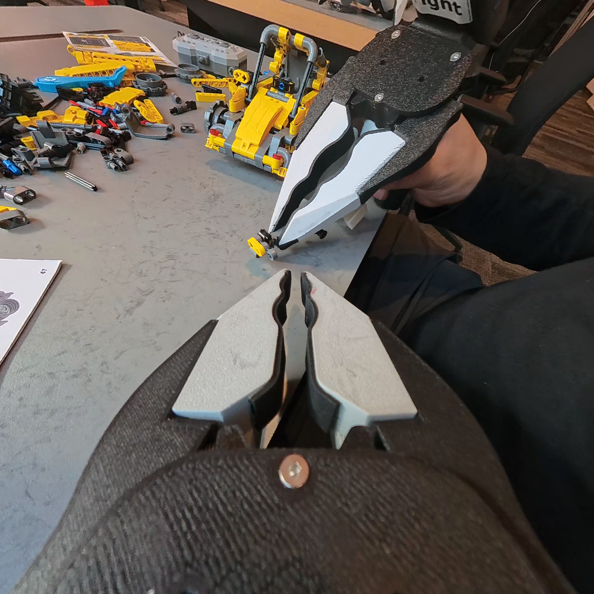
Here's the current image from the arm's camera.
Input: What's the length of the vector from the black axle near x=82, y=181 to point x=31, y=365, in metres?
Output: Roughly 0.155 metres.
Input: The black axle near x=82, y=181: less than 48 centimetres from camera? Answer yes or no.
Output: yes
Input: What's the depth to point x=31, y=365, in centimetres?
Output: Around 12.4 centimetres.
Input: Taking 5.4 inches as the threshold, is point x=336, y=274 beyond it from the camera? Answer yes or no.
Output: yes
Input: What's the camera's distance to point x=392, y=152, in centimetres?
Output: Looks like 15.3 centimetres.
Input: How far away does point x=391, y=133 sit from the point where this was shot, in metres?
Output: 0.155 metres or so.
